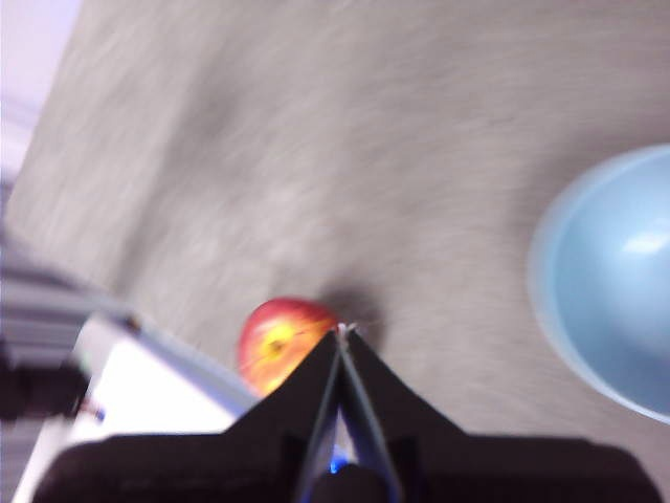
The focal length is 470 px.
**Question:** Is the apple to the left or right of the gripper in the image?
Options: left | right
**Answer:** left

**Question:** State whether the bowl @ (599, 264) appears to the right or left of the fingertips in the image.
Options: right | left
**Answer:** right

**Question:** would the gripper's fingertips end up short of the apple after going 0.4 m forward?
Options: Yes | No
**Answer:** No

